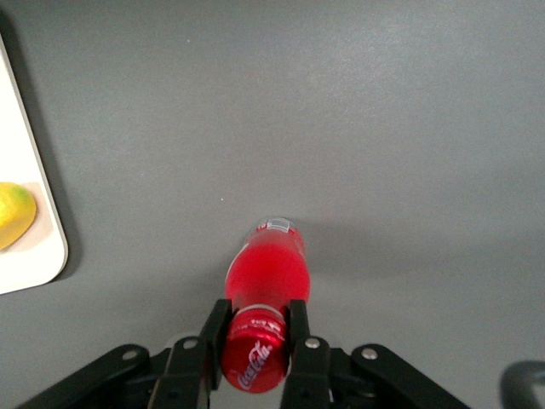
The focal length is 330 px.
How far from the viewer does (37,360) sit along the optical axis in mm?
314

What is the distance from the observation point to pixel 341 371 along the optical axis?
0.100 metres

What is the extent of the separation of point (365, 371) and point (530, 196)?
28.7cm

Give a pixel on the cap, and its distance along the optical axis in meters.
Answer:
[255, 356], 0.116 meters

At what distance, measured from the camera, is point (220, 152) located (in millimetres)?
292

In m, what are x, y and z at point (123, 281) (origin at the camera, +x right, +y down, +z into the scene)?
(-0.143, 0.072, 0.305)

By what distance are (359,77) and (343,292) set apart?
0.631 feet

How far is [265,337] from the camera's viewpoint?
0.379 feet

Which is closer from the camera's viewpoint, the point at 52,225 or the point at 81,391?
the point at 81,391

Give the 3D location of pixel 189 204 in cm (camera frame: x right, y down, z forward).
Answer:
(-7.9, 0.0, 29.7)

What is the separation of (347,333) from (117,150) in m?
0.269

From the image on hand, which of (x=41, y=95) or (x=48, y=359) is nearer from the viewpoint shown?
(x=41, y=95)

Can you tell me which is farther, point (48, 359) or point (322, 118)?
point (48, 359)

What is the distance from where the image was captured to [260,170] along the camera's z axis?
29.3cm

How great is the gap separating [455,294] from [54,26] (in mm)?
432

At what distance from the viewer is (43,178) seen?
29.3 cm

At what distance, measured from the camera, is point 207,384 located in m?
0.109

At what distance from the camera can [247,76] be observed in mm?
286
